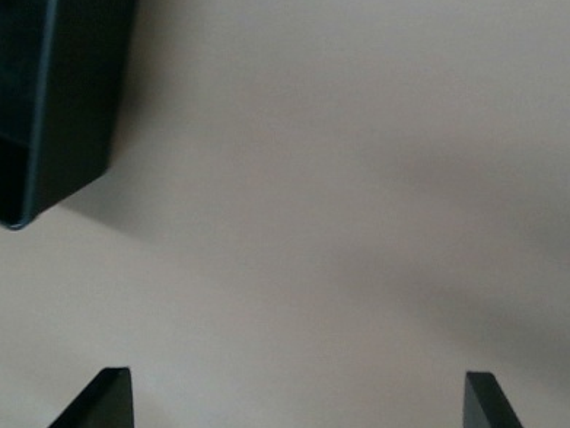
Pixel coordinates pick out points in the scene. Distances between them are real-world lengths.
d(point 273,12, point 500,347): 12.1 inches.
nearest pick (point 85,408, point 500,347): Point 85,408.
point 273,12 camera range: 15.7 inches.
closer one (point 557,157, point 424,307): Point 557,157.
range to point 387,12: 14.7 inches.
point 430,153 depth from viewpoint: 15.6 inches.
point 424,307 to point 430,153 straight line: 4.9 inches.
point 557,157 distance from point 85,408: 13.4 inches.
